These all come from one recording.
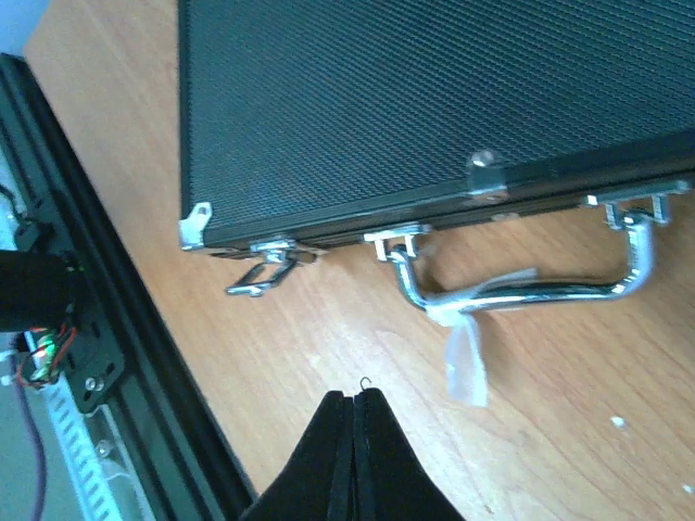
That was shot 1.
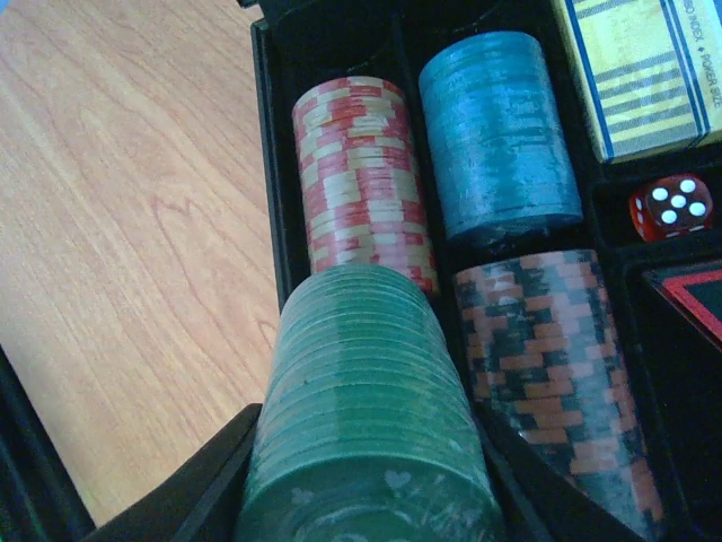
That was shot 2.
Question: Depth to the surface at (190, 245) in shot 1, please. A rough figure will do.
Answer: 21 centimeters

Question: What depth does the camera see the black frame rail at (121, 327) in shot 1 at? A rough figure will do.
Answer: 32 centimeters

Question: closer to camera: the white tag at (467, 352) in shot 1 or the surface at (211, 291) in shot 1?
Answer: the white tag at (467, 352) in shot 1

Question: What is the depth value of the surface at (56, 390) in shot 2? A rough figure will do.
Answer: 22 centimeters

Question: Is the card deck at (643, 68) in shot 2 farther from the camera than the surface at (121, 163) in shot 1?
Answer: nope

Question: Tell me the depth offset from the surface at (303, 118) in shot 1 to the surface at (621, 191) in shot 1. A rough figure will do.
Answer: -3 centimeters

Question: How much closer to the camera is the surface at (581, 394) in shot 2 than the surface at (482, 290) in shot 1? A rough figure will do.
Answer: 9 centimeters

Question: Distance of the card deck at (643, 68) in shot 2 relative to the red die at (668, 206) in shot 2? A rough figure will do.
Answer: 4 centimeters

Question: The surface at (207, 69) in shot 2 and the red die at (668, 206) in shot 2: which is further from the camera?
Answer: the surface at (207, 69) in shot 2

